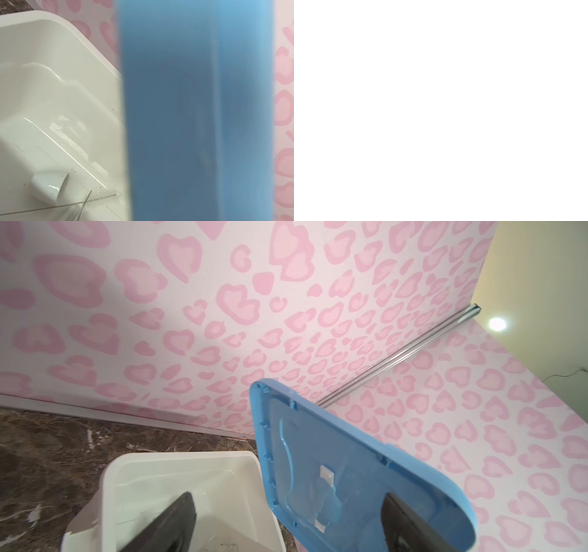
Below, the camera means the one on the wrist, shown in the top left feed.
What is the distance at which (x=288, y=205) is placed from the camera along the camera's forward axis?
0.514m

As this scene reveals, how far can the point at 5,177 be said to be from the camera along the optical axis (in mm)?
415

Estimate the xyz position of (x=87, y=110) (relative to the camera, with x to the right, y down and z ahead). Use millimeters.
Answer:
(-79, 2, 423)

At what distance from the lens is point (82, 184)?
17.90 inches

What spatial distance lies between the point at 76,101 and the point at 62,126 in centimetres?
5.9

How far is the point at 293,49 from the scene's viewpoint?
16.12 inches

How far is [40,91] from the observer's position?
1.450 ft

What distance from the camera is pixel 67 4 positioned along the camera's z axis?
63.4 cm

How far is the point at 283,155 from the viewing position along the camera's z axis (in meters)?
0.481

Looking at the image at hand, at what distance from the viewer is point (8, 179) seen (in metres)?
0.416

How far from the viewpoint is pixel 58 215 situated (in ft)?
1.357

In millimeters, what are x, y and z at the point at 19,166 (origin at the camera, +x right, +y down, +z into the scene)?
(-168, 76, 431)

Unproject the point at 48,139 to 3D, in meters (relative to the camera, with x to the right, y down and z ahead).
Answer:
(-0.145, 0.045, 0.474)
